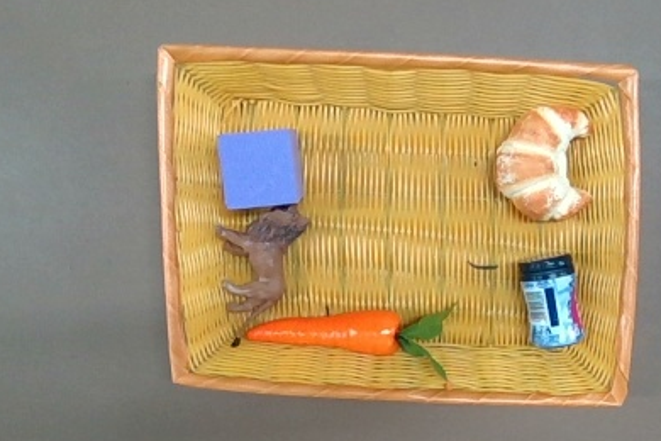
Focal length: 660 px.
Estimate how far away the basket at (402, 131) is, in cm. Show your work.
Real size ≈ 39.5 cm
Edges: (163, 217), (637, 237)
Apparent size = √((637 − 163)² + (237 − 217)²) = 474 px
Distance from the camera = focal length × real size ÷ apparent size = 660 × 39.5 ÷ 474 = 55.0 cm
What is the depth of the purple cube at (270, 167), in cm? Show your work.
Real size ≈ 6.5 cm
Edges: (220, 173), (300, 164)
Apparent size = √((300 − 220)² + (173 − 164)²) = 81 px
Distance from the camera = focal length × real size ÷ apparent size = 660 × 6.5 ÷ 81 = 53.0 cm
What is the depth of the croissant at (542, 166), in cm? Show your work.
Real size ≈ 9.5 cm
Edges: (541, 107), (543, 219)
Apparent size = √((543 − 541)² + (219 − 107)²) = 112 px
Distance from the camera = focal length × real size ÷ apparent size = 660 × 9.5 ÷ 112 = 56.0 cm
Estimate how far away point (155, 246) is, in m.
0.61
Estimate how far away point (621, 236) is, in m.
0.56
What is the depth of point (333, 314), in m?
0.61
